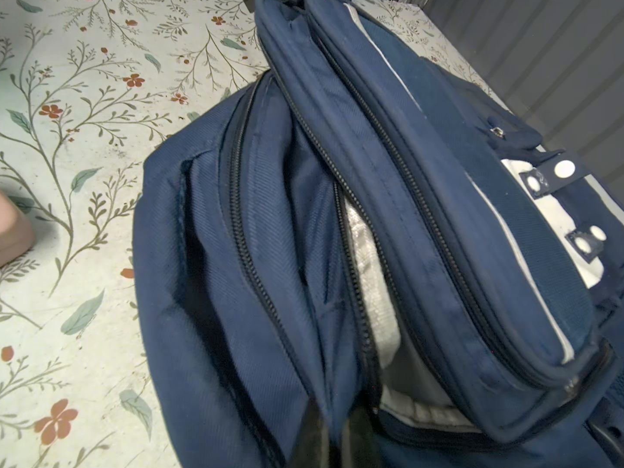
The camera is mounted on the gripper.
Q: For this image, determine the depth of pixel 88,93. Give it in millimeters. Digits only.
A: 296
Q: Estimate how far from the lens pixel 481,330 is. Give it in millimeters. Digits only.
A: 93
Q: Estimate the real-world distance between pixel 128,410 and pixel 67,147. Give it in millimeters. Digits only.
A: 206
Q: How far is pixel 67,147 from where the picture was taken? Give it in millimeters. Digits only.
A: 263
